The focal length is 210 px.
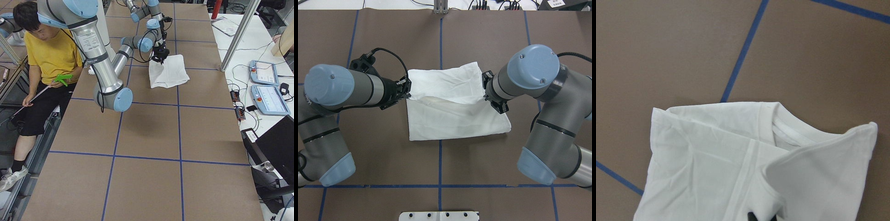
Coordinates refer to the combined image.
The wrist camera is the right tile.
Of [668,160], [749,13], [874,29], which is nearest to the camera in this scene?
[874,29]

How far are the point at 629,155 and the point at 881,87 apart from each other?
0.409 meters

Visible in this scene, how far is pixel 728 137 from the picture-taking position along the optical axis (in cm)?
32.5

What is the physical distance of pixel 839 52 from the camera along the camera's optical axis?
292 millimetres

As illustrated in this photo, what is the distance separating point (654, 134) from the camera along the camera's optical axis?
36.3 cm

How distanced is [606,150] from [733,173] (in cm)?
24.9

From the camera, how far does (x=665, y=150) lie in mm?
356

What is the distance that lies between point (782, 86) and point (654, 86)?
21.8 cm

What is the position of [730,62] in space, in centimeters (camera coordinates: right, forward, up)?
(-2.1, 33.2, 7.5)

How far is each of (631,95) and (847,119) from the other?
355mm

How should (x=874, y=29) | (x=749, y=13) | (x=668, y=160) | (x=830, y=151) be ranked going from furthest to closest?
(x=668, y=160) > (x=749, y=13) > (x=874, y=29) > (x=830, y=151)

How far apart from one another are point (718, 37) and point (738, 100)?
4.28 inches

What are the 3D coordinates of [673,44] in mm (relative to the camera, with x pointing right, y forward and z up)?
(-119, 360, 110)

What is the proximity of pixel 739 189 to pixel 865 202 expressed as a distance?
17.0 cm

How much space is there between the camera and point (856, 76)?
0.285 m

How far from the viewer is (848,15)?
29.1 centimetres

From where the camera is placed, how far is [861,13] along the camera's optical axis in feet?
0.941

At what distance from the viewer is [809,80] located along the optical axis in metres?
0.301

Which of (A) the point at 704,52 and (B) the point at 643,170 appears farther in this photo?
(B) the point at 643,170

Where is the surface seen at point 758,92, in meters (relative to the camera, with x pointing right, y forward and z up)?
(0.022, 0.318, 0.026)

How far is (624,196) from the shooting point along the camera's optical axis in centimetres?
37.6

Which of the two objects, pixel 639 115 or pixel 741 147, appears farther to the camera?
pixel 639 115

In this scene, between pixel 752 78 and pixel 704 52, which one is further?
pixel 704 52
